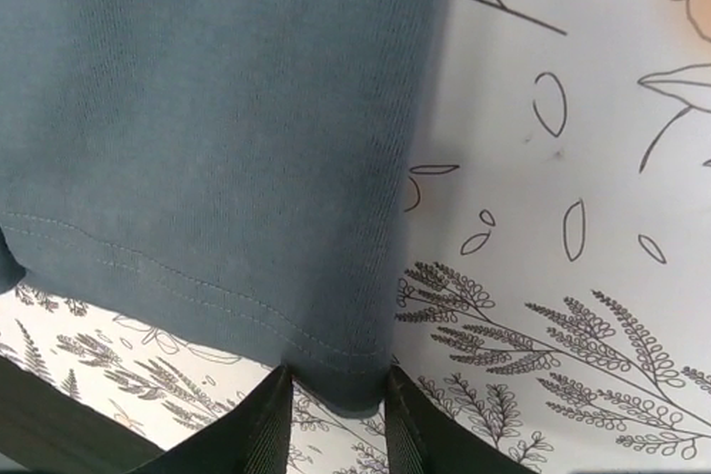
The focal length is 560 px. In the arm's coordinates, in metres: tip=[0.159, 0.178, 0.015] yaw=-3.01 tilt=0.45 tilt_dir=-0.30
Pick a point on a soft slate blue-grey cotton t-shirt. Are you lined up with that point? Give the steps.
Soft slate blue-grey cotton t-shirt: at (163, 141)
Spot straight below the gripper: (337, 377)
Offset right in the image ~ -0.043 m
Offset up in the image ~ 0.059 m
Image right, in the arm's axes = (cos(yaw), sin(yaw)) = (cos(-3.01), sin(-3.01)) = (-0.991, -0.131)
Image up, in the arm's axes = (-sin(yaw), cos(yaw)) = (0.131, -0.991)
Move = offset right * image right + offset up * image up = -0.043 * (-0.991, -0.131) + 0.059 * (0.131, -0.991) = (0.050, -0.053) m
Target = tip + move = (0.159, 0.178) + (0.050, -0.053) = (0.209, 0.125) m
Distance to move = sqrt(0.050**2 + (-0.053)**2) = 0.073 m
Lined up (within 0.02 m)? 0.073 >= 0.02, so no
